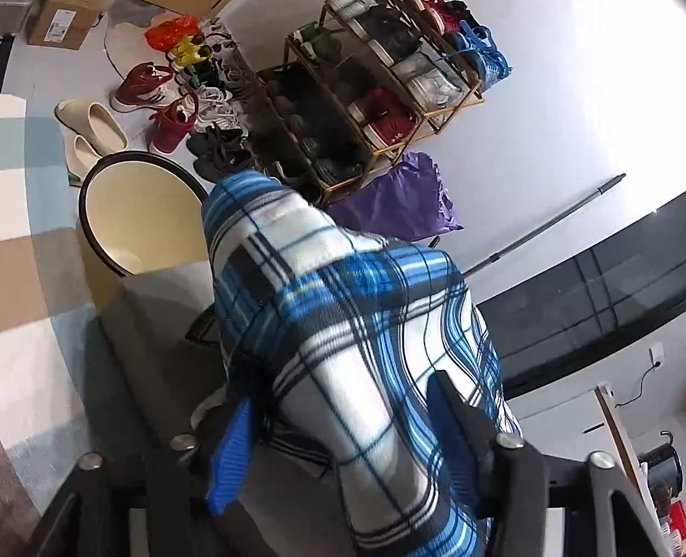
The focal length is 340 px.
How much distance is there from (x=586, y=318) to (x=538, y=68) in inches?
43.74

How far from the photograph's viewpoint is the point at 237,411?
84mm

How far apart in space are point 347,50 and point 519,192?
2.627 feet

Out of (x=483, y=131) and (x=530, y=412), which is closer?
(x=483, y=131)

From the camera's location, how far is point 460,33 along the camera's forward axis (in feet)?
2.619

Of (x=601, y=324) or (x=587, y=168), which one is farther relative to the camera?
(x=601, y=324)

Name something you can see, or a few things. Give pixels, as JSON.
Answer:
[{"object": "round cream-topped stool", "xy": [145, 211]}, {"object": "shoe rack", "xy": [373, 91]}, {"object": "blue plaid flannel garment", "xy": [346, 314]}]

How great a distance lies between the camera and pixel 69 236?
16.6 centimetres

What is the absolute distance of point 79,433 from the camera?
0.407 ft

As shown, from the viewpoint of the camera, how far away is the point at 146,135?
58.3 cm

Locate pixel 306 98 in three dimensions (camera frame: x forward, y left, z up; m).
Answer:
(1.070, 0.132, 0.643)

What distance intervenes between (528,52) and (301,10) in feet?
3.541

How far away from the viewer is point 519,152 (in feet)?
3.342

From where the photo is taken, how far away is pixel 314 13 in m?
1.246

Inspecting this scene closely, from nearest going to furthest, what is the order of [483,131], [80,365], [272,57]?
[80,365] → [483,131] → [272,57]

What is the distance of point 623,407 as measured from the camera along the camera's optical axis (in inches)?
41.65

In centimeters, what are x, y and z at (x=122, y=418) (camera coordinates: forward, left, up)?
(15.0, 12.7, -7.8)

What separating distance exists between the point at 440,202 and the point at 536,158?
455mm
